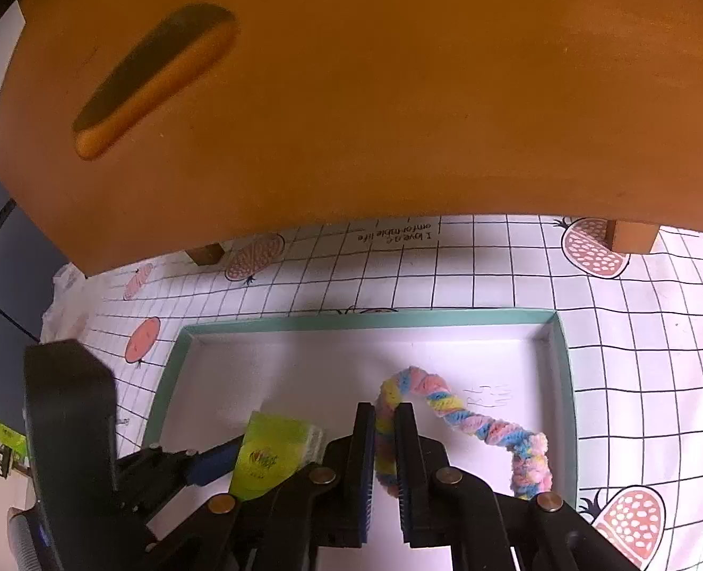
Input: The surface at [403, 285] to the surface at [360, 400], how far, in cm? Roughly is fine. Number only.
Output: 9
Input: The surface at [144, 290] to the surface at [523, 470], how far, in cm? Roughly is fine. Number only.
Output: 48
Input: The surface at [397, 270] to the surface at [425, 535], how far, in cm? Roughly is fine. Number only.
Output: 21
Input: How far away does the surface at [425, 535] sit from the point where this was shot, in cm? Roughly is fine. Number only.
Output: 6
Input: Which is further into the scene, the surface at [301, 457] or the surface at [523, 470]?
Output: surface at [301, 457]
